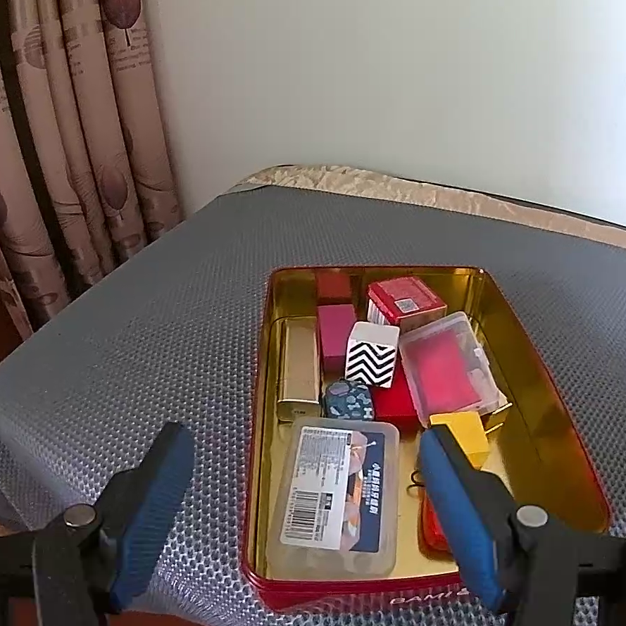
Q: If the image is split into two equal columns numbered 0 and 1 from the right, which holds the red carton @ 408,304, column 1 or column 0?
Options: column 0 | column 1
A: column 0
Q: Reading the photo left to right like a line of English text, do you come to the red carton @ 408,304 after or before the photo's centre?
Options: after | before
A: after
